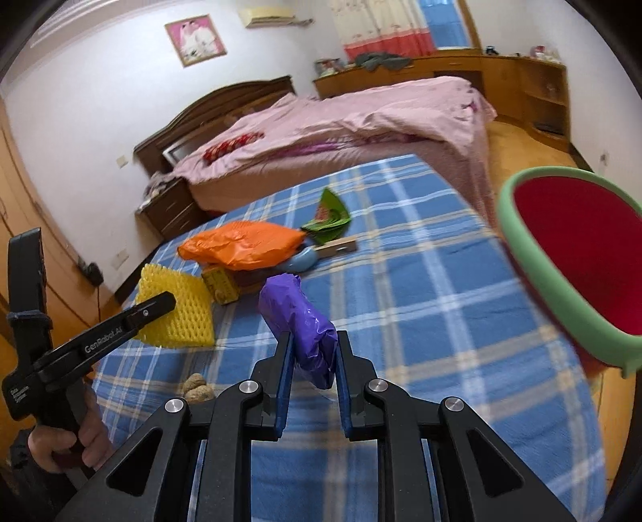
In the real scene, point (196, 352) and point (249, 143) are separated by 146.7 centimetres, point to point.
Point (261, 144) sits 116.7 centimetres from the camera.
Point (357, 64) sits 231.1 centimetres from the camera.
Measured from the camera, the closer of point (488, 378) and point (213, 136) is point (488, 378).
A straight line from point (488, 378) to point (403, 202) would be 21.4 centimetres long.
